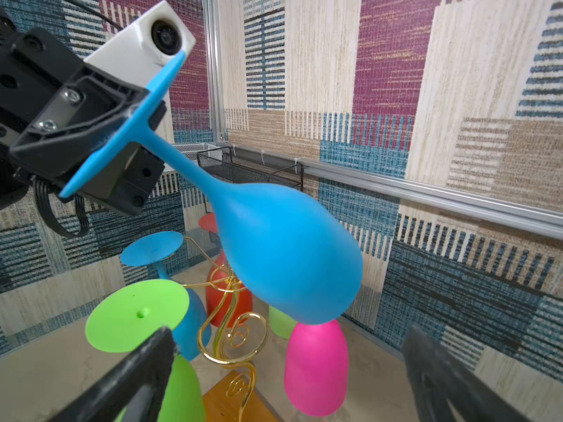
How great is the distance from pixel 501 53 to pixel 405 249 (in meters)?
0.358

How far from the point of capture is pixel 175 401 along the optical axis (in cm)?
23.3

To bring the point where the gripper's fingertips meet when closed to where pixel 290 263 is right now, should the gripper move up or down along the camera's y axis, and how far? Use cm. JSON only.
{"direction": "up", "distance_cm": 2.1}

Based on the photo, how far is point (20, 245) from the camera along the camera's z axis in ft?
1.920

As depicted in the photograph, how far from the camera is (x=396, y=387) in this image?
0.492m

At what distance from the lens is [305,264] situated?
0.457 feet

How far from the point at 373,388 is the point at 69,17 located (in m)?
1.003

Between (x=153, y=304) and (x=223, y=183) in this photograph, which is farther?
(x=153, y=304)

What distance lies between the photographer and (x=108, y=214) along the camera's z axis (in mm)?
698

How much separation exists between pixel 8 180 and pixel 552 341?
2.457ft

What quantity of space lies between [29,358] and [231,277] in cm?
60.9

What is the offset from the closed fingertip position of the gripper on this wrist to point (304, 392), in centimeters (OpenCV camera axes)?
(2.6, 15.1, 18.7)

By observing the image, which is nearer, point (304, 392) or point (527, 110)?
point (304, 392)

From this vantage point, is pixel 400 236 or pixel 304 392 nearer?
pixel 304 392

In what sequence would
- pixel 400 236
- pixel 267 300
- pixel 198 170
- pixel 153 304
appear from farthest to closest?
pixel 400 236 > pixel 153 304 > pixel 267 300 > pixel 198 170

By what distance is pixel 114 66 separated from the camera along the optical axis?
0.174 meters

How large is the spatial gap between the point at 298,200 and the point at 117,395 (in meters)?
0.116

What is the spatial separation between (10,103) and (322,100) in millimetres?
531

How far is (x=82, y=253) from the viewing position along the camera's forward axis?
0.677 m

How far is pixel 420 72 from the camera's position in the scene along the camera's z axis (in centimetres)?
41.6

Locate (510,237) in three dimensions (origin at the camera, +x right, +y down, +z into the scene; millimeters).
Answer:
(396, 43, 397)

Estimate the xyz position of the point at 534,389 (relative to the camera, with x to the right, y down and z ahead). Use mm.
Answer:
(465, 307, 424)

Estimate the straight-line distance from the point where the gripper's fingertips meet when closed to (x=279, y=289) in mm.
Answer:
47

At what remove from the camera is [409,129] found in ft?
1.498

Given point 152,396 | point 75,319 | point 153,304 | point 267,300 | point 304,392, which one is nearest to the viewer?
point 152,396

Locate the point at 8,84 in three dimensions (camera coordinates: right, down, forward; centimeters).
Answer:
(-15.6, -6.8, 14.0)

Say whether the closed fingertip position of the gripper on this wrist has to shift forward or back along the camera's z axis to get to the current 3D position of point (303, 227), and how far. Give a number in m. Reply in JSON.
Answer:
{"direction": "forward", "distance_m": 0.047}
